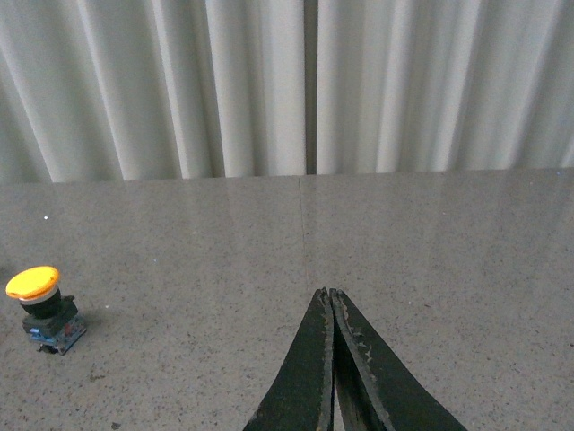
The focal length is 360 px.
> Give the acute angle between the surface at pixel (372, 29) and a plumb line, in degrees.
About 6°
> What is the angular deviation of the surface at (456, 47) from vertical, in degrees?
About 5°
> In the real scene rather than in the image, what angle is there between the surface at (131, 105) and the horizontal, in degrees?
About 88°
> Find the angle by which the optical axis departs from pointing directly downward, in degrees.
About 61°
